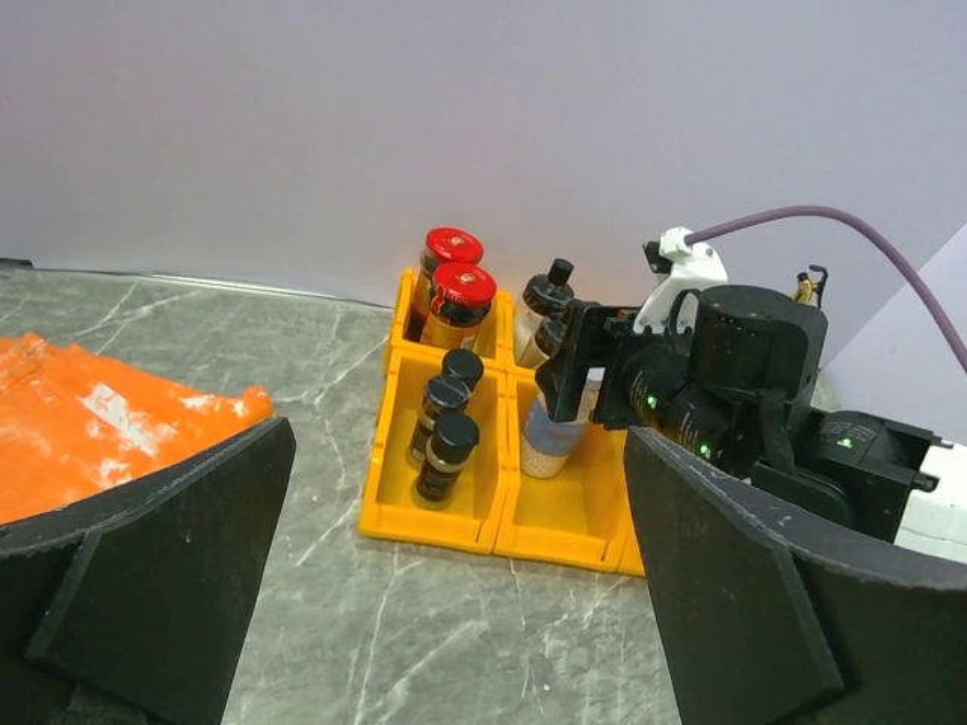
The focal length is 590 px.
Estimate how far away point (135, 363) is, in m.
0.586
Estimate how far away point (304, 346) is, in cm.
66.8
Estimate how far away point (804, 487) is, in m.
0.317
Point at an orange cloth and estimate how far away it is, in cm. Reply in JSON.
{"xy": [88, 423], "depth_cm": 49.0}
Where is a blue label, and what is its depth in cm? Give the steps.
Position in the image: (552, 438)
Endpoints: (526, 419), (575, 442)
Apparent size = √((575 - 526)² + (442 - 419)²) = 54 px
Real size ≈ 5.4 cm
Distance = focal length · real size / apparent size = 590 · 5.4 / 54 = 59.0 cm
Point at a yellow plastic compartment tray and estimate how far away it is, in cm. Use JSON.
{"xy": [469, 521], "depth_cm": 51.8}
